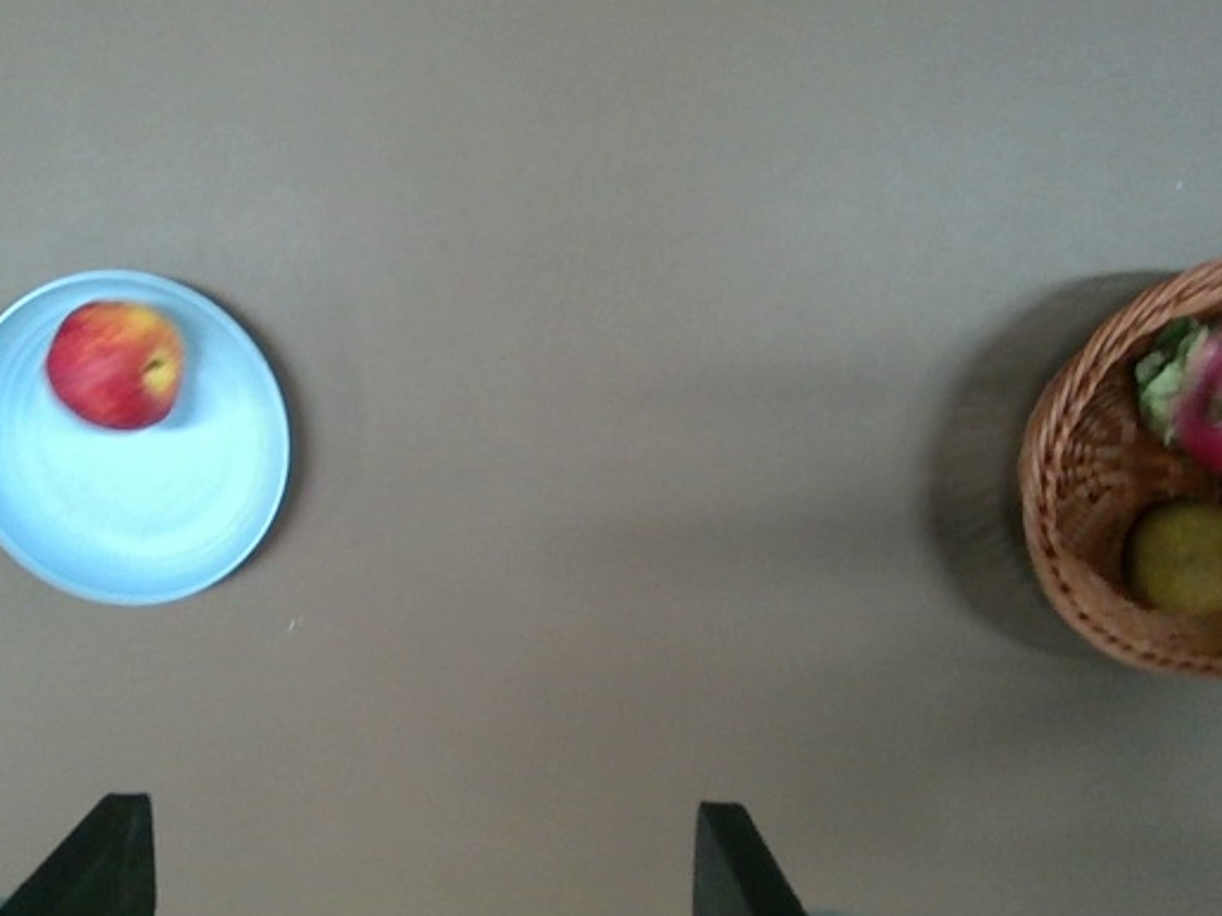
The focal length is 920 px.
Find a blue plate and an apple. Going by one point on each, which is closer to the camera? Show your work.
Blue plate: pixel (136, 518), depth ≈ 57.2 cm
Apple: pixel (115, 359), depth ≈ 50.0 cm
Depths: 50.0 < 57.2
Closer to the camera: apple
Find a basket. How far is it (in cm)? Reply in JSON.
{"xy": [1097, 471], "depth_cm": 55.9}
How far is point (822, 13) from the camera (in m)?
0.53
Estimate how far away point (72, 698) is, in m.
0.60
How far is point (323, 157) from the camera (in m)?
0.54
